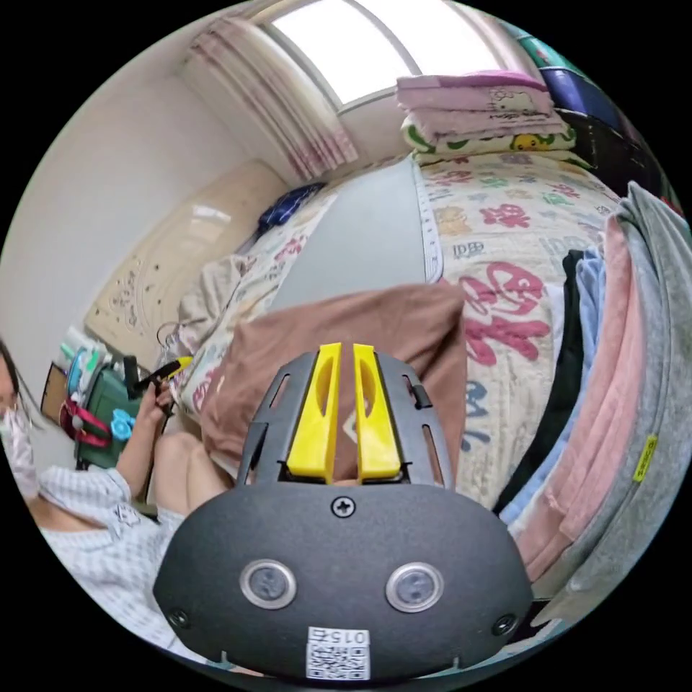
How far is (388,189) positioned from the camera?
1008 mm

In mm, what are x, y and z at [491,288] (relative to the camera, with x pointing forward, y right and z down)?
(419, 366, -161)

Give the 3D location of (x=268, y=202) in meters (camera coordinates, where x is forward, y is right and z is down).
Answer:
(2.080, -0.977, -1.908)

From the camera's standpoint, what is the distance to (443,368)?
37.0 cm

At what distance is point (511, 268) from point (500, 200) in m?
0.45

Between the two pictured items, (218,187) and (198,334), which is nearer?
(198,334)

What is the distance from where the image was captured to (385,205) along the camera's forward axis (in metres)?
0.87

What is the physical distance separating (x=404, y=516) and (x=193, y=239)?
2405 millimetres

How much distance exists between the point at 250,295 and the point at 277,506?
50.20 inches

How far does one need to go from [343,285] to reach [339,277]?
63 millimetres

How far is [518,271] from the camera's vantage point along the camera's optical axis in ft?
1.29

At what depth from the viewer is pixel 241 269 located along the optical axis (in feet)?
4.54

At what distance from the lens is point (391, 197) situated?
0.91m

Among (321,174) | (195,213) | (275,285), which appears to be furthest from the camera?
(321,174)

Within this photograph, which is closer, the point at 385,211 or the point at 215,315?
the point at 385,211

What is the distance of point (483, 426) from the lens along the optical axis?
0.999ft

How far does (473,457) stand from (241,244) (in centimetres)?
249.3

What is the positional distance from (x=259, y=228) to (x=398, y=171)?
1.62 m

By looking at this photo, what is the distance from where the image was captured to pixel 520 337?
0.33 m

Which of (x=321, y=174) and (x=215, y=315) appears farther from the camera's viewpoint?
(x=321, y=174)

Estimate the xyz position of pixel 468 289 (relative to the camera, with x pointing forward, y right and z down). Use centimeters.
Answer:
(45.4, 31.8, -16.3)

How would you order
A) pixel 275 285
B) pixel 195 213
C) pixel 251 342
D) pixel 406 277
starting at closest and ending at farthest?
pixel 406 277
pixel 251 342
pixel 275 285
pixel 195 213

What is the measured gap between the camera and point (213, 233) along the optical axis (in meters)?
1.65
